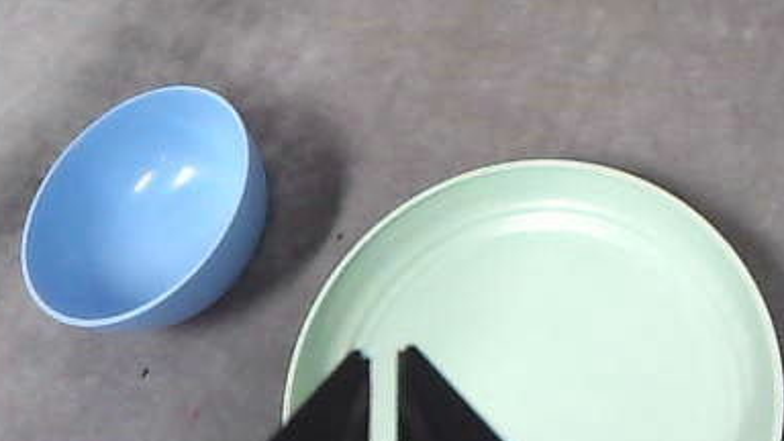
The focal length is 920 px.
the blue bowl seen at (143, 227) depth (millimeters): 509
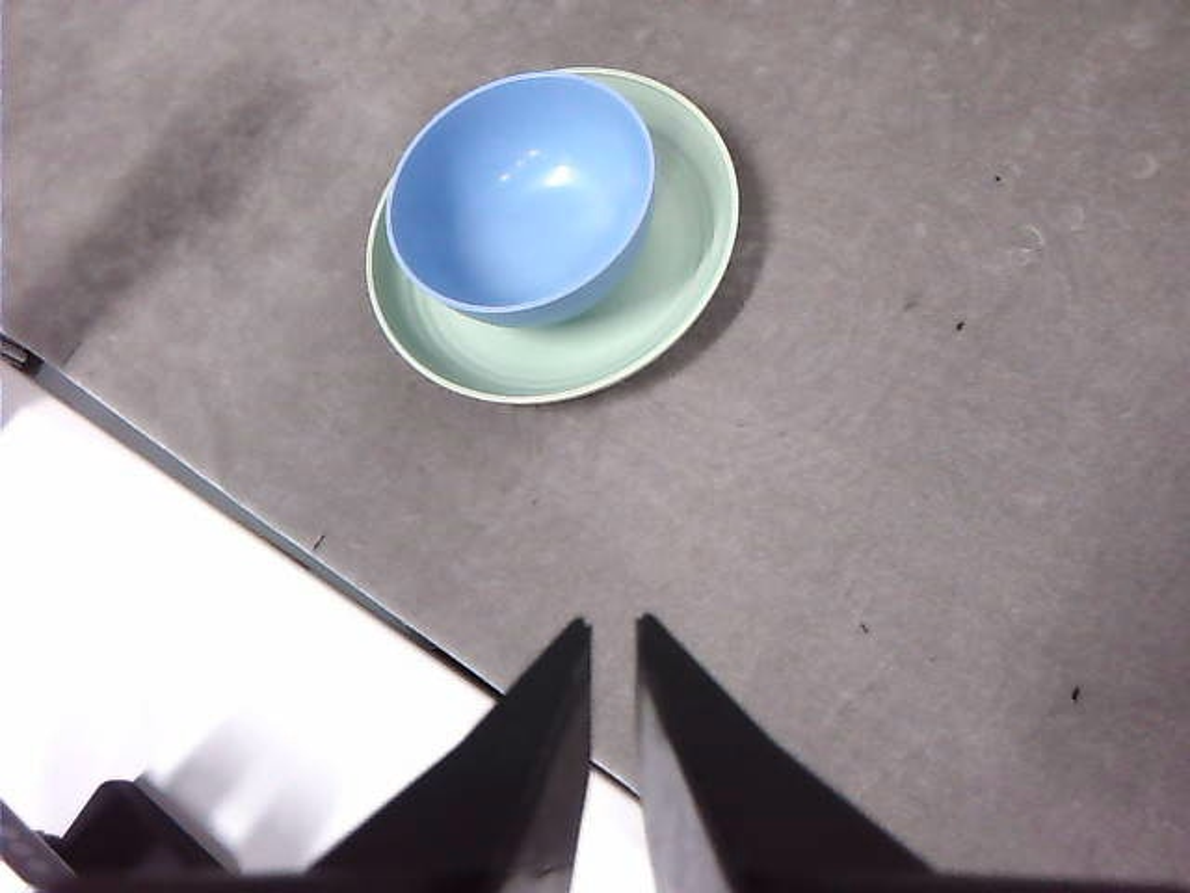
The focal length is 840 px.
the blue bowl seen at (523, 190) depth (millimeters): 453
